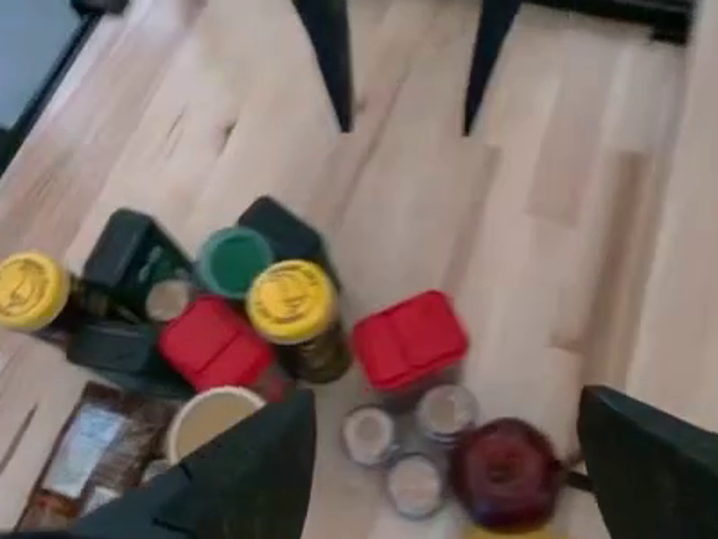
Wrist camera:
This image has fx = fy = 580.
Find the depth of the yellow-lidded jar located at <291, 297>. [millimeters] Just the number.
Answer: 335
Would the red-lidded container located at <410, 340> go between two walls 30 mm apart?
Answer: No
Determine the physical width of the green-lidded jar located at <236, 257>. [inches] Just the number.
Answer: 1.5
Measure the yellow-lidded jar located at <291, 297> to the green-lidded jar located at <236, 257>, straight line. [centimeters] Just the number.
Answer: 5.1
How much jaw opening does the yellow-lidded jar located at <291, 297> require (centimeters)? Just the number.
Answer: 4.4
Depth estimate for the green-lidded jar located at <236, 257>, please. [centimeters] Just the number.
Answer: 35.7
